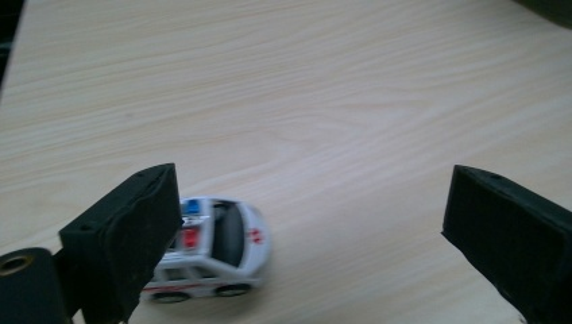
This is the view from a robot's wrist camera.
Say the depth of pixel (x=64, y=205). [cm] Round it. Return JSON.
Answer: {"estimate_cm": 17}
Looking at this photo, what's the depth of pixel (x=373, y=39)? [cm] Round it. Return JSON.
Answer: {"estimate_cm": 26}
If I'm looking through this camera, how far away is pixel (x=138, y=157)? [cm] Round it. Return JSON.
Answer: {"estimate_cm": 19}
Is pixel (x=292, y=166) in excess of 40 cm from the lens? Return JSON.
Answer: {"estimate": false}
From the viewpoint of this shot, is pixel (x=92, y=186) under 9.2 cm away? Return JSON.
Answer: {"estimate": false}
